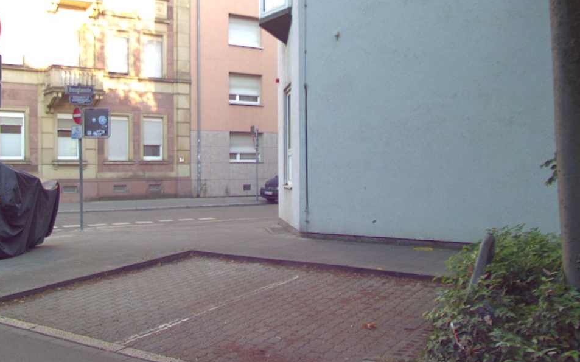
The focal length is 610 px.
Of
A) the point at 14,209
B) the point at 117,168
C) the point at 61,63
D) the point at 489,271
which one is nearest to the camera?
the point at 489,271

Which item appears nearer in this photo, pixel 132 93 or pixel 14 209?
pixel 14 209

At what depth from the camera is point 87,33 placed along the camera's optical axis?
2339 centimetres

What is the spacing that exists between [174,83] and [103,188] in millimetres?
5622

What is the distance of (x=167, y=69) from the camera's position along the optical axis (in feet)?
85.8

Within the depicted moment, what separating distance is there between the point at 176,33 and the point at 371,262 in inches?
784

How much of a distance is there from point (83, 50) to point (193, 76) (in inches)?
209

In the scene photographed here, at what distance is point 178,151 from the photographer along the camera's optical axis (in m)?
26.4

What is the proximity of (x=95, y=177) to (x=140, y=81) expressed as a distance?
14.8 ft

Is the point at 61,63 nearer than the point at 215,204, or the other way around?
the point at 61,63

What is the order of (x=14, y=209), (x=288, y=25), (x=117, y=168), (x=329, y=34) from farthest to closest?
(x=117, y=168), (x=288, y=25), (x=329, y=34), (x=14, y=209)

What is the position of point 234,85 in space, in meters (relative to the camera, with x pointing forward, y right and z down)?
(28.70, -2.68, -4.40)

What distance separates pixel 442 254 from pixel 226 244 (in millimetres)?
3412

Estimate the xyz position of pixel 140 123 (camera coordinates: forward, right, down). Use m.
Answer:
(25.26, -6.38, -2.40)

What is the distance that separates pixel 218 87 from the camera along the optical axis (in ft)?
91.4

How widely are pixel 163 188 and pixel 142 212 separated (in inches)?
144

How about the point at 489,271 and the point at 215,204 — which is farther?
the point at 215,204

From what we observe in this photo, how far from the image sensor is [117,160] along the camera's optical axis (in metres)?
24.8

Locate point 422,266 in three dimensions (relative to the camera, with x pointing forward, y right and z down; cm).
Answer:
(872, 173, 111)

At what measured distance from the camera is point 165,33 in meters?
26.1

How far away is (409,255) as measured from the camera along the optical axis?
965 centimetres

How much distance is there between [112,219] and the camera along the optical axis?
17.9m

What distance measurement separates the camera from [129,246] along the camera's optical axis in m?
10.6
